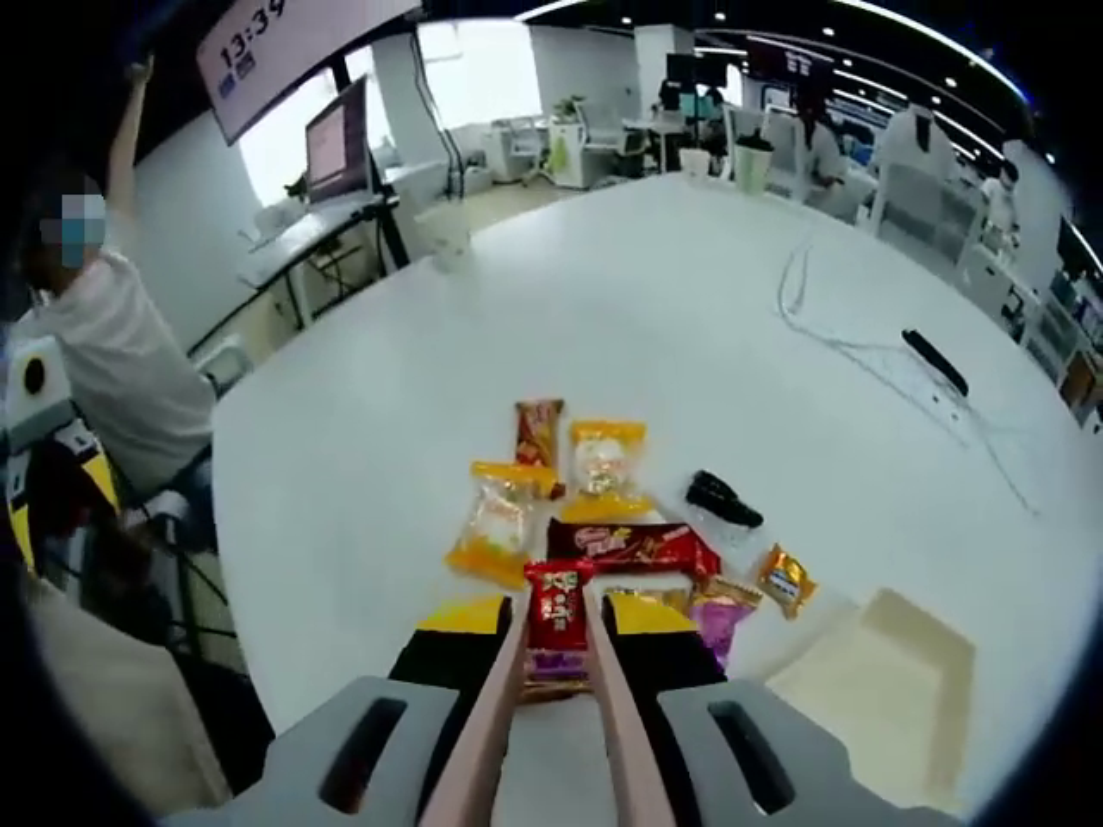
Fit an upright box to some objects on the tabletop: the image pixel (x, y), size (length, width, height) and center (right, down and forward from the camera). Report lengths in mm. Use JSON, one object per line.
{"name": "yellow clear candy packet", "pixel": [493, 541], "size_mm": [69, 48, 22], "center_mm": [-29, 63, 203]}

